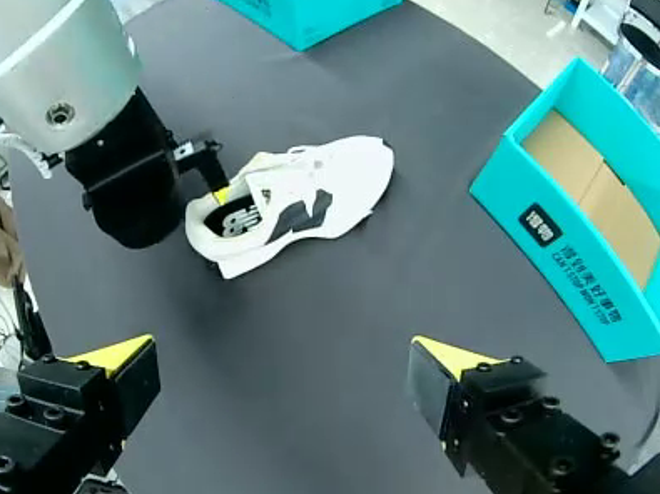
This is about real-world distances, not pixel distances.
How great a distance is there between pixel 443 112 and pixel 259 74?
33.4 cm

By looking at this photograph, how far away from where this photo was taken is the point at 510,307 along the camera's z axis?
0.435 metres

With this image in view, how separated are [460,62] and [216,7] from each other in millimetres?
573

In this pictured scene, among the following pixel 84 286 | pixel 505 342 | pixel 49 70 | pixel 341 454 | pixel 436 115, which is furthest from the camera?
pixel 436 115

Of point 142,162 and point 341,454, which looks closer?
point 142,162

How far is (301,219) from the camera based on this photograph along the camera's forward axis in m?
0.436

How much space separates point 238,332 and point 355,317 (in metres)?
0.150

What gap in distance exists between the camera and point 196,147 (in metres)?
0.284

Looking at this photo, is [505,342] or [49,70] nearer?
[49,70]

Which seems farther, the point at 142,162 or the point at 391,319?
the point at 391,319

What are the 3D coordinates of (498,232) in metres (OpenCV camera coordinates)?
(0.246, -0.016, 0.470)

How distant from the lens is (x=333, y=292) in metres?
0.448

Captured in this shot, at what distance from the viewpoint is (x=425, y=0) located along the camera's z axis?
1794 millimetres

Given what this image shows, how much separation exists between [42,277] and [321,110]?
563 mm

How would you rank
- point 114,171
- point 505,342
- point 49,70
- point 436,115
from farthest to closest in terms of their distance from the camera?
1. point 436,115
2. point 505,342
3. point 114,171
4. point 49,70

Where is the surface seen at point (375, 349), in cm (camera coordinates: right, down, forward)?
(5.8, 12.8, 42.4)

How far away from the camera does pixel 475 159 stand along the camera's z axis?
508mm

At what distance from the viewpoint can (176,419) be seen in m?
0.393

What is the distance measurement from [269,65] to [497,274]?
1.714 ft

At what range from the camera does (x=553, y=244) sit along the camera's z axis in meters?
0.394

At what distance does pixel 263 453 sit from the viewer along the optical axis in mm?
382

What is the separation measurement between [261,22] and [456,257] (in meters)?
0.590

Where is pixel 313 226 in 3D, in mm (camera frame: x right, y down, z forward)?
(-21, -26, 446)
